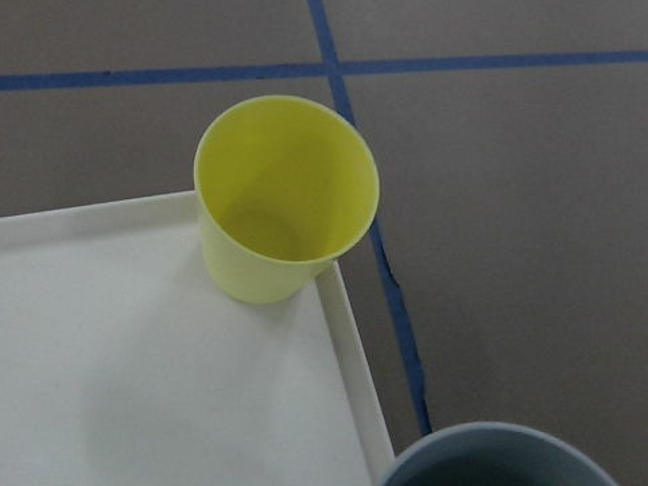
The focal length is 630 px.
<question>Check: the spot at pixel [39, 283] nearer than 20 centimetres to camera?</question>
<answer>no</answer>
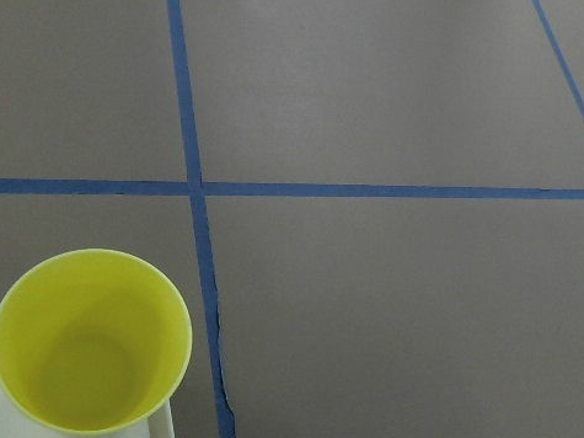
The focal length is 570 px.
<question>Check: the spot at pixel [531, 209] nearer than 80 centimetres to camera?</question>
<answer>yes</answer>
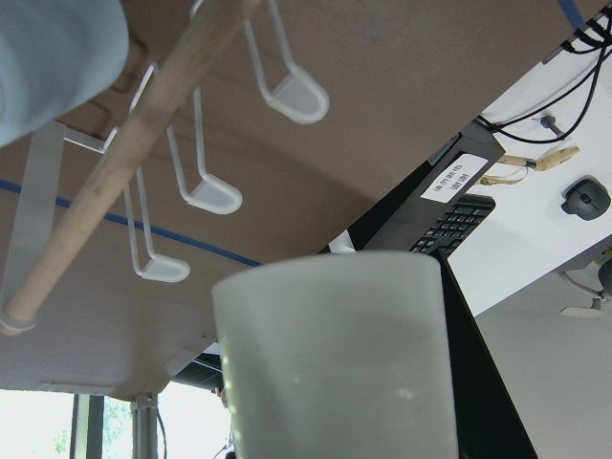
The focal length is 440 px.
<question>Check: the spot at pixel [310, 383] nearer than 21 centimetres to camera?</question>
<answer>yes</answer>
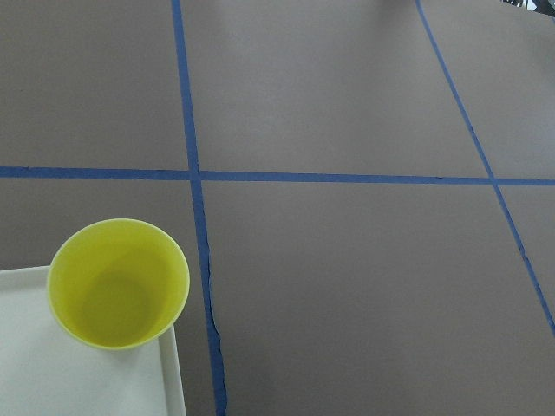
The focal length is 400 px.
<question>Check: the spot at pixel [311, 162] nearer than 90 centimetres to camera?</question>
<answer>yes</answer>
